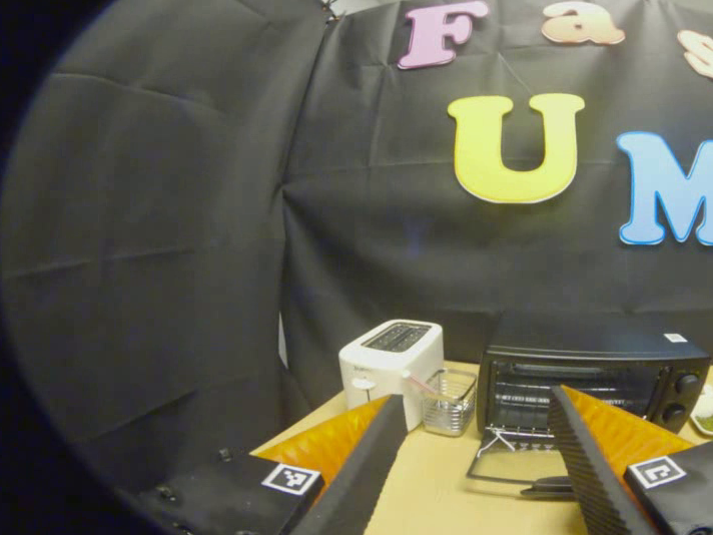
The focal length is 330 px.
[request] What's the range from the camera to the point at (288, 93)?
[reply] Roughly 86.1 centimeters.
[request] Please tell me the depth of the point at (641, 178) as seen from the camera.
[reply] Roughly 49.1 centimeters.
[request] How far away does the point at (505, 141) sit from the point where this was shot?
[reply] Roughly 67.8 centimeters.
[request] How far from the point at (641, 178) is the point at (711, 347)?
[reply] Roughly 54.8 centimeters.
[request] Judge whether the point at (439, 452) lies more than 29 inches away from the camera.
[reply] No.
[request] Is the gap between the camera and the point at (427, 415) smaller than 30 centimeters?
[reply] No.
